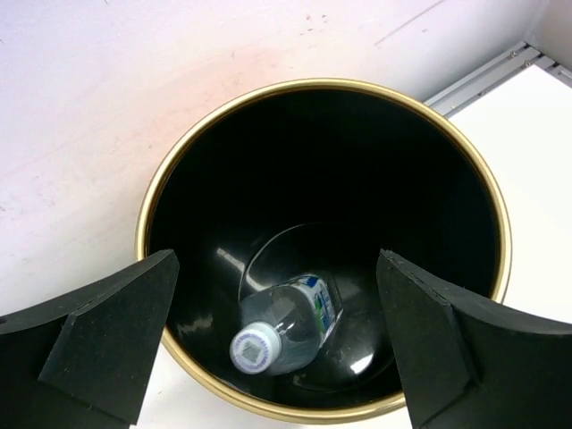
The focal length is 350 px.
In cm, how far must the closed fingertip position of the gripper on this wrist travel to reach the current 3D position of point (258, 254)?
29.0

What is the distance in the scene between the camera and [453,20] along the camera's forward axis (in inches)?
19.08

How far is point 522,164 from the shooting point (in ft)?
1.642

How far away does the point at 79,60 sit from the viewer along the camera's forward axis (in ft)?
0.885

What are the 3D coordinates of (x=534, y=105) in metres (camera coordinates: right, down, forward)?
(0.383, -0.172, 0.543)

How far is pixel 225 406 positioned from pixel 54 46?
390 millimetres

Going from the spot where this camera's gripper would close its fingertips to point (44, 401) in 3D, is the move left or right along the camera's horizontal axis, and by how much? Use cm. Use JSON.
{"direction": "left", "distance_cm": 4.3}

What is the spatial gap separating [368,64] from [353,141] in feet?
0.709

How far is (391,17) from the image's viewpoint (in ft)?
1.363

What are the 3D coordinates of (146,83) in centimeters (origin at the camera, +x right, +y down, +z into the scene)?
(-12.9, -11.8, 31.2)

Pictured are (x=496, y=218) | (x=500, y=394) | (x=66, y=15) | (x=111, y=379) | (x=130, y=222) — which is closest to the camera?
(x=500, y=394)

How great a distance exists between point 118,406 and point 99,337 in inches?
1.00

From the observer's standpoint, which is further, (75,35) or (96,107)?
(96,107)

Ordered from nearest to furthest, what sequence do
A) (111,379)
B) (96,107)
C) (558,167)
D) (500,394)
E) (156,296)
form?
1. (500,394)
2. (111,379)
3. (156,296)
4. (96,107)
5. (558,167)

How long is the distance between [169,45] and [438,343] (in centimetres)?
30.9

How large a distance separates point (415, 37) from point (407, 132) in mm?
290

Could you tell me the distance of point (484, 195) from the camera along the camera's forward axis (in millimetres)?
209

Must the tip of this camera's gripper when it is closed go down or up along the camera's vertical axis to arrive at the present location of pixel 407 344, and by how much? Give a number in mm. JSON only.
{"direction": "down", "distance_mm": 23}

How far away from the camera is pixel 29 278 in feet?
1.337

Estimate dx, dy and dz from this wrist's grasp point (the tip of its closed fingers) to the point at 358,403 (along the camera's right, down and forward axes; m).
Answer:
(0.040, 0.073, 0.020)

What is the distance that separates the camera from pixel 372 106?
0.838ft

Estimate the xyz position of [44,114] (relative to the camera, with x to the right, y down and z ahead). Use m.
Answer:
(-0.201, -0.082, 0.284)

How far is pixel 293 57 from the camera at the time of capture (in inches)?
15.03

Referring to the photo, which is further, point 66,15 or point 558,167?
point 558,167

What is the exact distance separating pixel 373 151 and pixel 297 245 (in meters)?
0.185

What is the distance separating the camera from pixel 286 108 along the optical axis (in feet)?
0.885

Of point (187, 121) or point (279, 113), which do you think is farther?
point (187, 121)
